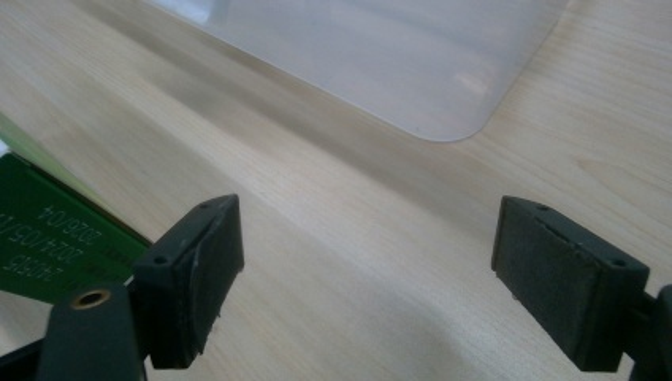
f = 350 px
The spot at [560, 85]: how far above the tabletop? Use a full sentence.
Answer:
Measured up from the tabletop, the spot at [560, 85] is at 0.000m.
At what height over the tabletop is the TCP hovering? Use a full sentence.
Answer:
To bring its tips level with the tabletop, the hand must descend 0.047m.
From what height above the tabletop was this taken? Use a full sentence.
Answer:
The camera is 0.147m above the tabletop.
